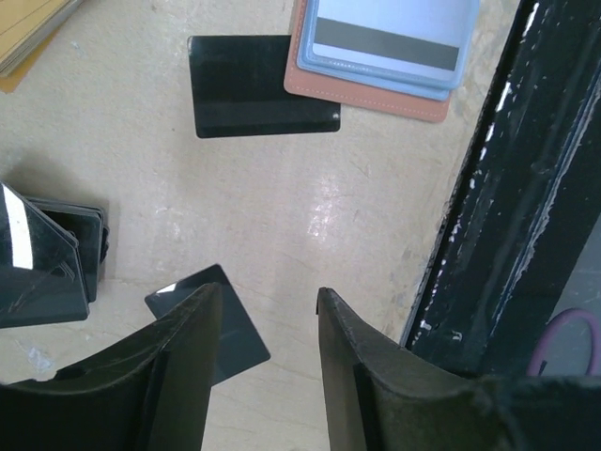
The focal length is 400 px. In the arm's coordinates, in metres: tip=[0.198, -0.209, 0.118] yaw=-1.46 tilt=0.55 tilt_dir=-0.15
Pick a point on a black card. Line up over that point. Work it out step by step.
Black card: at (243, 103)
Spot straight below the gripper: (247, 213)
Offset right in the image: about -0.002 m
Offset up in the image: about 0.066 m
Image right, in the arm's axes = (cos(yaw), sin(yaw)) = (cos(-1.46), sin(-1.46)) = (0.111, -0.994)
Image up, in the arm's axes = (-sin(yaw), cos(yaw)) = (0.994, 0.111)
Move = offset right * image right + offset up * image up = -0.002 * (0.111, -0.994) + 0.066 * (0.994, 0.111) = (0.065, 0.009) m
Target = tip + move = (0.198, -0.209) + (0.065, 0.009) = (0.263, -0.200) m
Length of the move = sqrt(0.065^2 + 0.009^2) = 0.066 m
Lined up already (within 0.02 m)? 0.066 >= 0.02, so no
